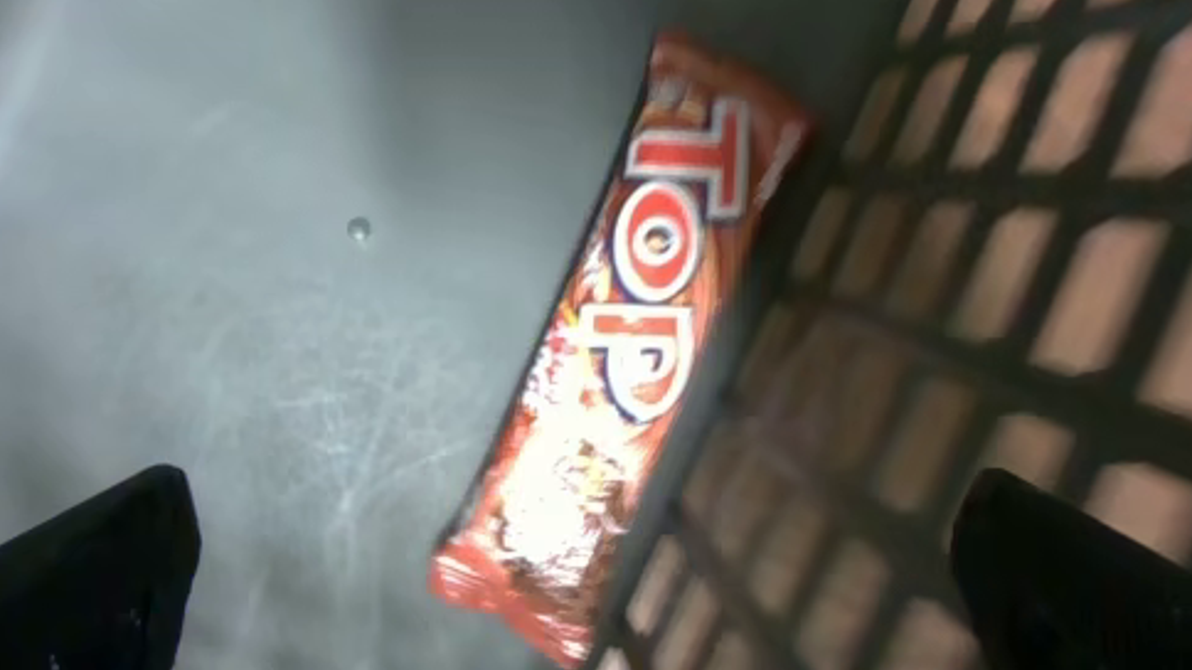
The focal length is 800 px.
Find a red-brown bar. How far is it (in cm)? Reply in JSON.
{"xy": [523, 560], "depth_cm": 23.0}
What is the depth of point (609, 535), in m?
0.228
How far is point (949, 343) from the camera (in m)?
0.159
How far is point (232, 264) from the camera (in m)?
0.224
